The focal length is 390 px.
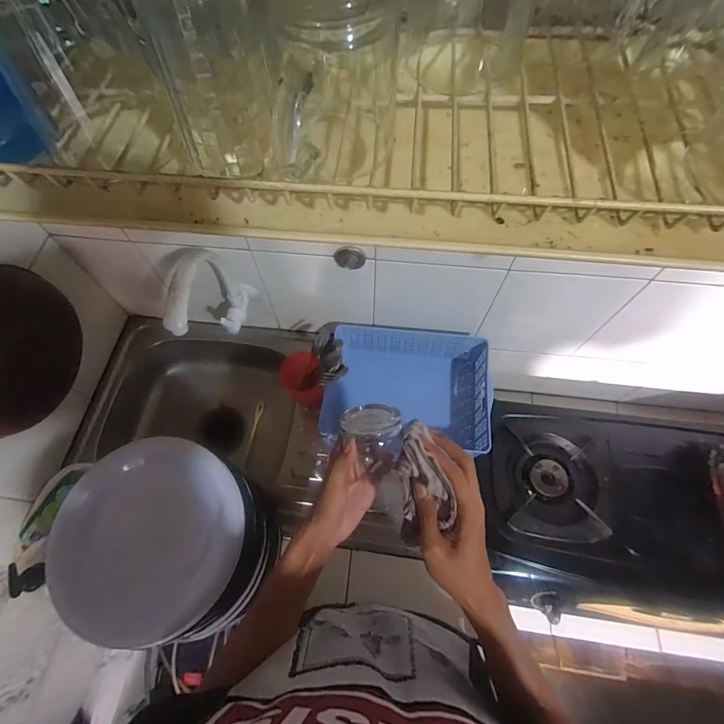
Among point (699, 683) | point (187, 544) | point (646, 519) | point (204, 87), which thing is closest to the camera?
point (204, 87)

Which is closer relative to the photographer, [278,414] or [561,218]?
[561,218]

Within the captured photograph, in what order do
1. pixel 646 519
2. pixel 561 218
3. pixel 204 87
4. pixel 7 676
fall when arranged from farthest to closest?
pixel 646 519 > pixel 7 676 > pixel 561 218 > pixel 204 87

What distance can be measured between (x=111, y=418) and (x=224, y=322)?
35.7 centimetres

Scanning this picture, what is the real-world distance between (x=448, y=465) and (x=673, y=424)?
87.0cm

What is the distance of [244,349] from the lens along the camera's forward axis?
116.3 cm

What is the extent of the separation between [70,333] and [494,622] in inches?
28.14

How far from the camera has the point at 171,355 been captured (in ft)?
2.898

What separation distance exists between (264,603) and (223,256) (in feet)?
1.538

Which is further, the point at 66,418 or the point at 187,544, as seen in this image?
the point at 66,418

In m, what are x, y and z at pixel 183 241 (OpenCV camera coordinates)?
(-0.310, -0.210, 0.655)

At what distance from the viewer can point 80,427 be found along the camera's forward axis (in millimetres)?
729

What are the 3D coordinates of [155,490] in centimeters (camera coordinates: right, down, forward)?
(-25.5, 15.7, 47.1)

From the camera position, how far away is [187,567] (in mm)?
444

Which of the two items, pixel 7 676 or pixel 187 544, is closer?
pixel 187 544

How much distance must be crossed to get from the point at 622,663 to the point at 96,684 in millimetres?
1243

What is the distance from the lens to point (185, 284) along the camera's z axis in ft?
1.522

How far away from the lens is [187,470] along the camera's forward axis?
48.1cm

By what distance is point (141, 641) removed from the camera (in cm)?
41.1

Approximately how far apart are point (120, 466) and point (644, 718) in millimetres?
1618

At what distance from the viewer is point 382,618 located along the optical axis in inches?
18.17

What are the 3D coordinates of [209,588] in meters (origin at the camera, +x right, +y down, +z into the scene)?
(-0.171, 0.254, 0.434)

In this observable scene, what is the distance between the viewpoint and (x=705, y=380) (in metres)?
0.830
